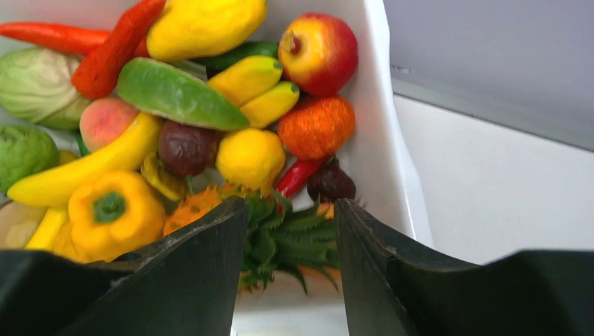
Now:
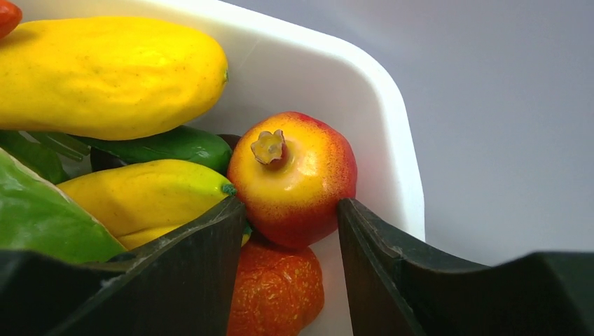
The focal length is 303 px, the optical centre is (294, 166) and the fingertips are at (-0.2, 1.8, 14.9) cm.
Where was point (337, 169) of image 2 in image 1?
[331, 41]
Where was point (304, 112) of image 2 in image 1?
[311, 11]
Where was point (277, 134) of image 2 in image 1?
[291, 33]
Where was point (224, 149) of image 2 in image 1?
[276, 47]
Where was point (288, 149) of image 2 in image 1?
[300, 39]
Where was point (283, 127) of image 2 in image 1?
[296, 26]
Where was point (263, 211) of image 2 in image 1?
[298, 77]
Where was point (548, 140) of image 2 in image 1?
out of view
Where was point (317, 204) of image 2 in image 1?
[324, 66]
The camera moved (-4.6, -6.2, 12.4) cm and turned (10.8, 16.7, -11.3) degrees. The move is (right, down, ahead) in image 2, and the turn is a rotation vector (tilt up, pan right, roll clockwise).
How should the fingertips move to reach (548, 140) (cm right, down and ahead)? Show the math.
Match in image 1: out of view, so can't triangulate
Estimated depth ≈ 22.0 cm
Right of the camera ≈ 18.7 cm
Down from the camera ≈ -1.9 cm
From the fingertips = (right, down, depth) − fingertips = (18.7, -1.9, 22.0) − (-0.2, 1.8, 14.9) = (18.9, -3.7, 7.1) cm
Would the fingertips close on that exact spot? no
